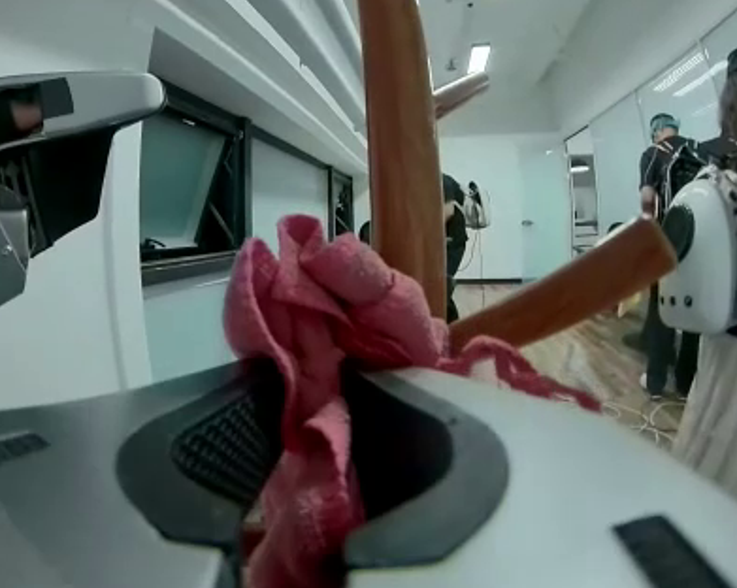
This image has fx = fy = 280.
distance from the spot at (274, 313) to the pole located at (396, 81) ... 11 centimeters
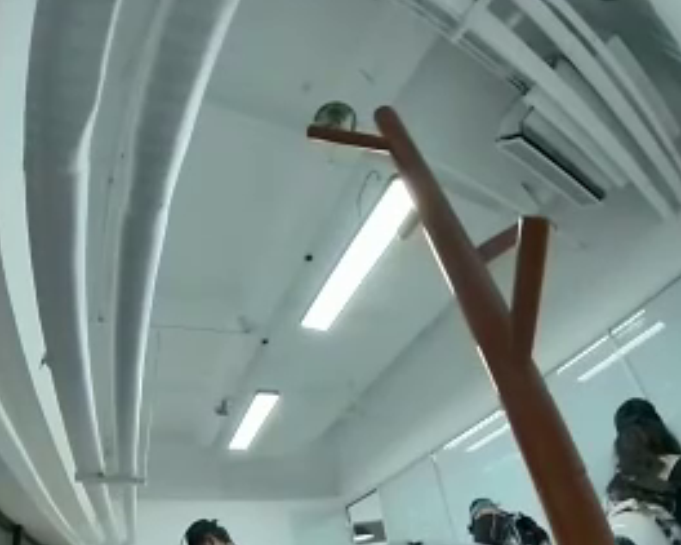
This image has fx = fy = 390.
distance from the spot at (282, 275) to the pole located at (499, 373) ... 268 centimeters
